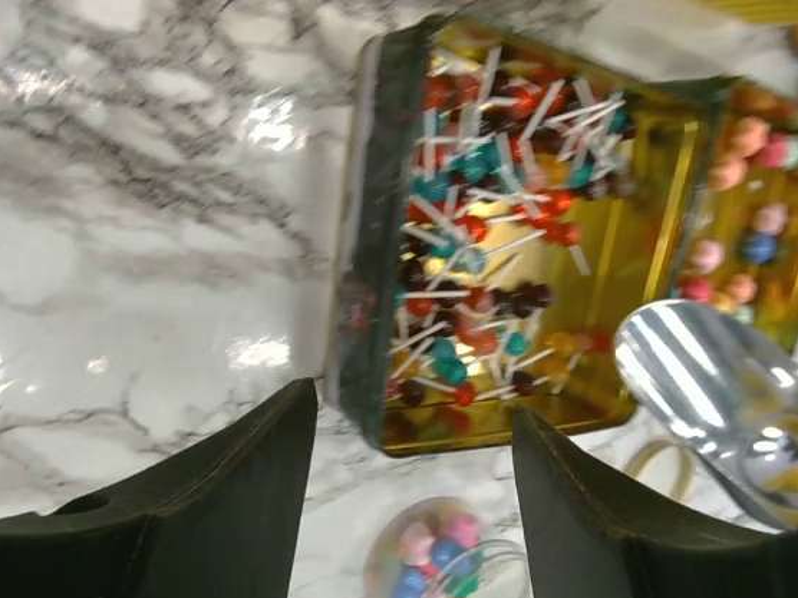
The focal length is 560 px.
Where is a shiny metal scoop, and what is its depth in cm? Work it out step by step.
Pixel: (787, 451)
Endpoints: (702, 459), (797, 364)
Span in the image = √((797 - 702)² + (459 - 364)²) = 134 px
Actual span ≈ 5.4 cm
Depth = focal length × actual span / span in the image = 560 × 5.4 / 134 = 22.6 cm
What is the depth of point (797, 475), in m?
0.219
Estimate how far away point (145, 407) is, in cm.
22.8
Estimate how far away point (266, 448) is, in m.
0.110
